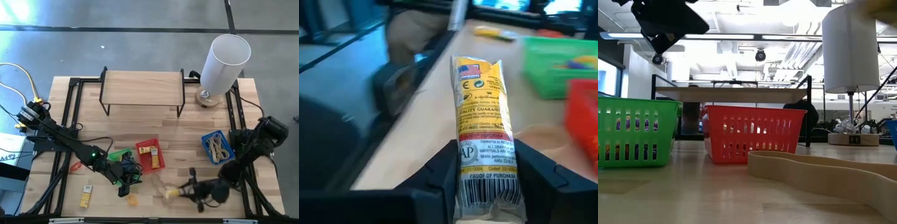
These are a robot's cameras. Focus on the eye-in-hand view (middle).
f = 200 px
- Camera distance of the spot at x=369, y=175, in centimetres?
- 19.0 centimetres.
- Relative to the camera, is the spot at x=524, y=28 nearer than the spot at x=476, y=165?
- No.
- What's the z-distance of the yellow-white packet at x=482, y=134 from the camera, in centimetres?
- 8.9 centimetres.
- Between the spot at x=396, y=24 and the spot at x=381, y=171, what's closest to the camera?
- The spot at x=381, y=171.
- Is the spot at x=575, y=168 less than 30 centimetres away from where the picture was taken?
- Yes.
